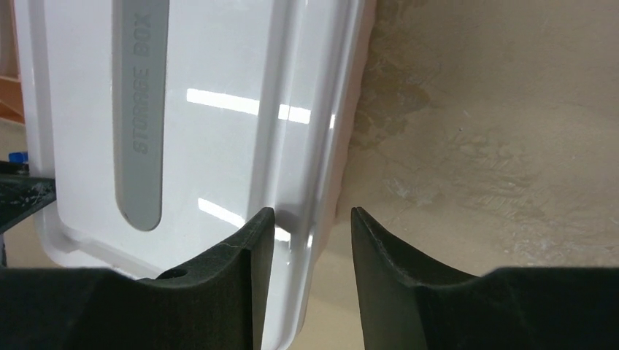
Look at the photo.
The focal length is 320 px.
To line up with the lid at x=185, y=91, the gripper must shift left.
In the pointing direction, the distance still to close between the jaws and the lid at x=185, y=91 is 5.5 cm.
